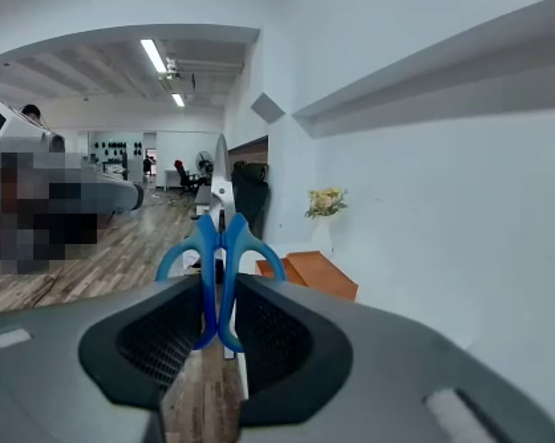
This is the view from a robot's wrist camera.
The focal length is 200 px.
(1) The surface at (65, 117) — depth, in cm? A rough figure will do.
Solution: ~278cm
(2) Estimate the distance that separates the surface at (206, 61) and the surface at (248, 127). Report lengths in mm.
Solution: ~1518mm
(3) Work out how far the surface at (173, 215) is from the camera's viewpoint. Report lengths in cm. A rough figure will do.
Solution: ~357cm
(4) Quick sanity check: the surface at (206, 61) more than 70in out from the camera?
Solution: Yes
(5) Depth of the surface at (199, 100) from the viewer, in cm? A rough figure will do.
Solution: ~401cm
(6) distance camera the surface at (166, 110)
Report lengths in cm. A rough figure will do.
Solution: ~380cm
